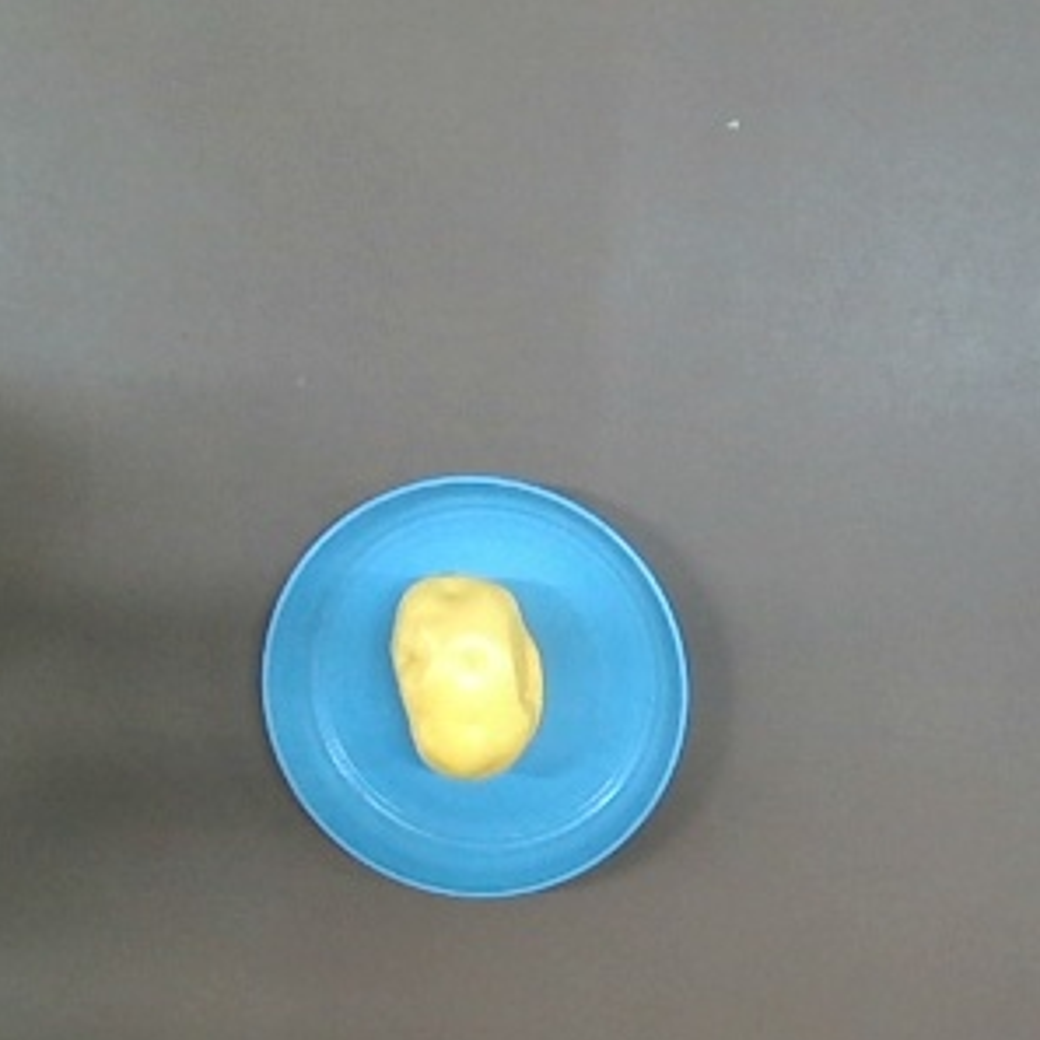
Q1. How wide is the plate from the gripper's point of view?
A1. Around 199 mm, I'd say.

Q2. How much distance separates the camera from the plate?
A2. It's about 649 mm away.

